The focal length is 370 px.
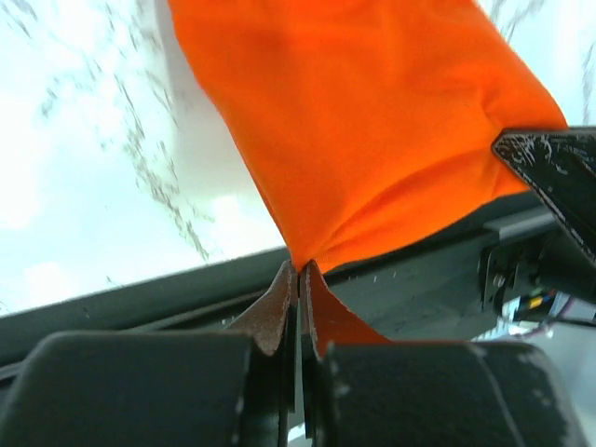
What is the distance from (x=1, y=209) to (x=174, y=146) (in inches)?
3.38

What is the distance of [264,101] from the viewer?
161 mm

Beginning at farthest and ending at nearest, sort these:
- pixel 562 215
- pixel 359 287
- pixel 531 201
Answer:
pixel 531 201 → pixel 359 287 → pixel 562 215

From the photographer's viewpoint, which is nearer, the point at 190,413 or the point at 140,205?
the point at 190,413

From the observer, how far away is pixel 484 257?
13.51 inches

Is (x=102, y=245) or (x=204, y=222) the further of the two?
(x=204, y=222)

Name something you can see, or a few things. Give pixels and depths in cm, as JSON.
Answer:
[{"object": "cloth", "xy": [363, 130], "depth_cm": 16.0}]

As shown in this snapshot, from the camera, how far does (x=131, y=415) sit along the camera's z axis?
3.0 centimetres

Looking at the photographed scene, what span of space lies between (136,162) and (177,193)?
1.06 inches

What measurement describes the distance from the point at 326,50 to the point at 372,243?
94mm

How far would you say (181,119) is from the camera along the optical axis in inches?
7.79

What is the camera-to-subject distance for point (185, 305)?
9.00 inches

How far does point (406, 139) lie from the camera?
0.533 ft

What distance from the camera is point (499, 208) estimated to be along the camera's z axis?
0.362 meters

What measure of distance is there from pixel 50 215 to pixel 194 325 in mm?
103

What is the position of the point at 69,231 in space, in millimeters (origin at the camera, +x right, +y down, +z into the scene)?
(-121, 3, 187)

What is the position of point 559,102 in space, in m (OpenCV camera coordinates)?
(0.246, -0.117, 0.348)

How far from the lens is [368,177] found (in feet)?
0.492
